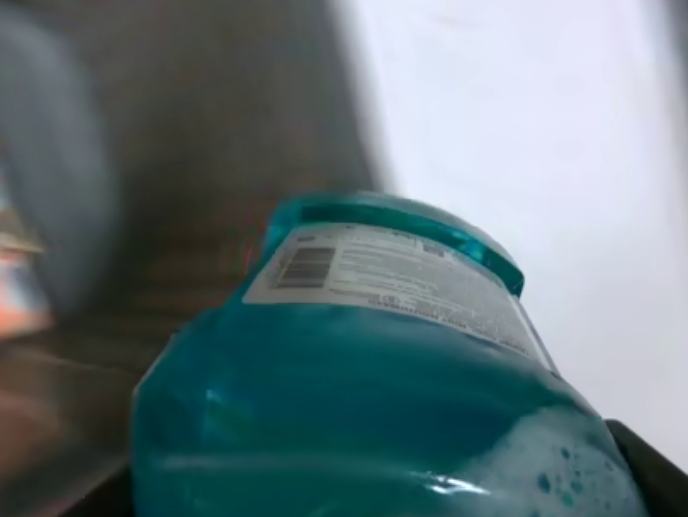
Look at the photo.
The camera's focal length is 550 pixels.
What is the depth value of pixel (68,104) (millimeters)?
432 mm.

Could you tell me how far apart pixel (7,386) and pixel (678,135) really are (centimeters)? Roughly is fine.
58 cm.

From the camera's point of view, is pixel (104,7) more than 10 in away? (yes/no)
Yes.

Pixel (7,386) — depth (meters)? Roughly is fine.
0.39 m.

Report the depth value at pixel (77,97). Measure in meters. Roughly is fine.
0.44 m.

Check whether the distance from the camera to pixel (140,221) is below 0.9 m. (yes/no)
Yes.

